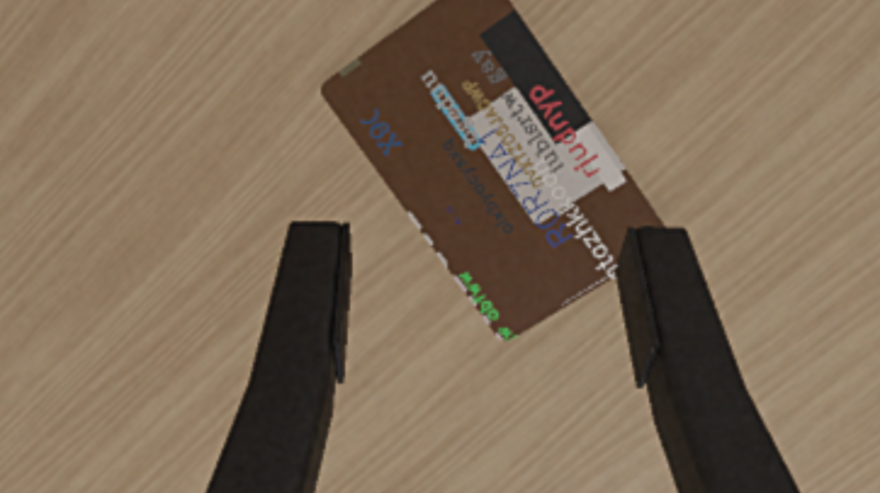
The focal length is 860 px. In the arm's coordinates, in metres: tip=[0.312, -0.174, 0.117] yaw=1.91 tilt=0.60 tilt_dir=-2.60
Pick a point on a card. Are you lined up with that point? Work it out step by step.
Card: at (492, 156)
Spot straight below the gripper: (510, 110)
Error right in the image ≈ -0.004 m
Error up in the image ≈ -0.012 m
Image right, in the arm's axes = (cos(yaw), sin(yaw)) = (cos(1.91), sin(1.91)) = (-0.333, 0.943)
Image up, in the arm's axes = (-sin(yaw), cos(yaw)) = (-0.943, -0.333)
Move = error right * image right + error up * image up = -0.004 * (-0.333, 0.943) + (-0.012) * (-0.943, -0.333) = (0.013, 0.000) m
Target = tip + move = (0.312, -0.174) + (0.013, 0.000) = (0.325, -0.174) m
Length of the move = sqrt(0.013^2 + 0.000^2) = 0.013 m
Lined up (within 0.02 m)? 0.013 < 0.02, so yes
